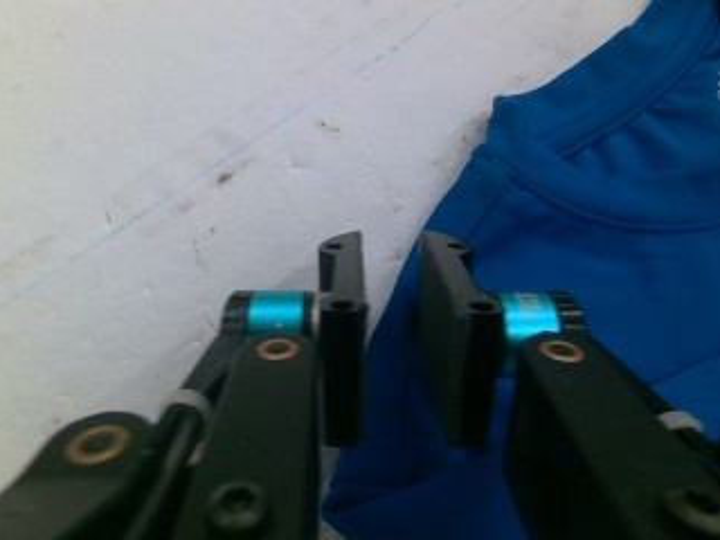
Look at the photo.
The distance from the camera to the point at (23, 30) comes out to 14 cm.
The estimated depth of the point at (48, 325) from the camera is 11 cm.
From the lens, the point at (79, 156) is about 12 cm away.
